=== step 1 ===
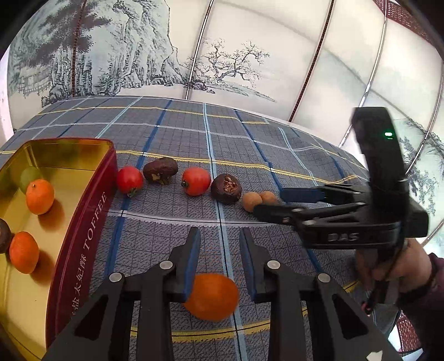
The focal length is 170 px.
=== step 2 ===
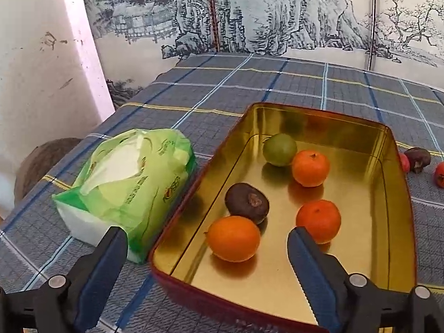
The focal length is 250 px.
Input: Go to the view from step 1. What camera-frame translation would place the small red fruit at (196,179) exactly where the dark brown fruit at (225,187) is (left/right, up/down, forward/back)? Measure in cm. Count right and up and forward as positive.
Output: +3.1, -0.8, +1.1
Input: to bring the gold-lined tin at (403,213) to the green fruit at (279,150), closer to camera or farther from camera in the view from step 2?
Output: farther
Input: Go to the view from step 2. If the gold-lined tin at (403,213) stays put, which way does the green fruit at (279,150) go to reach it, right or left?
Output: right
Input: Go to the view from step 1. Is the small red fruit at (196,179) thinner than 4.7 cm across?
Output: yes
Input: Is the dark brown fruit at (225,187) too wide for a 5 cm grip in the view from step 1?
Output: no
